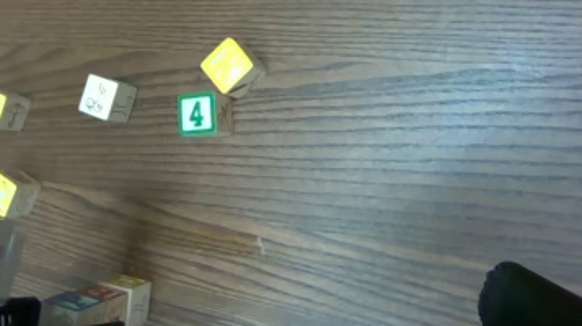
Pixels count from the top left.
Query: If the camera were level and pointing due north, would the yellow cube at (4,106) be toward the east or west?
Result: west
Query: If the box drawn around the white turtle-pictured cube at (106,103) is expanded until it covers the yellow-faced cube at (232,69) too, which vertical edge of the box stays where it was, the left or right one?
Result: left
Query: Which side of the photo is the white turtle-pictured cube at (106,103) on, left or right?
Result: left
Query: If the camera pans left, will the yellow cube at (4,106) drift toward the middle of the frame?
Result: yes
